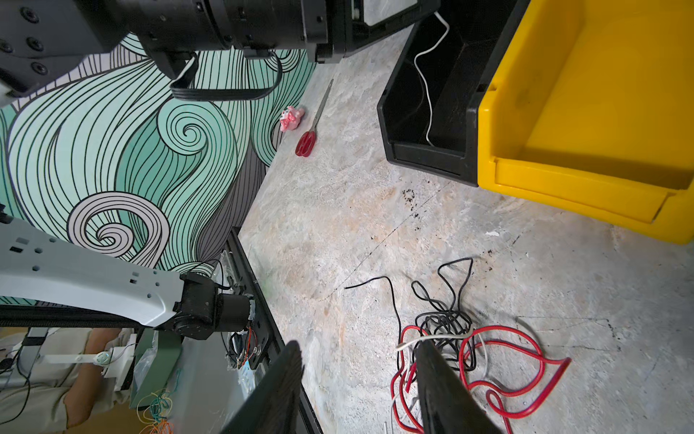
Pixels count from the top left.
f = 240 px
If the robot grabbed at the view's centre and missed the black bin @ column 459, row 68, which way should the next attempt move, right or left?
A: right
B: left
A
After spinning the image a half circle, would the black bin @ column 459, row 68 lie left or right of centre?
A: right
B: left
B
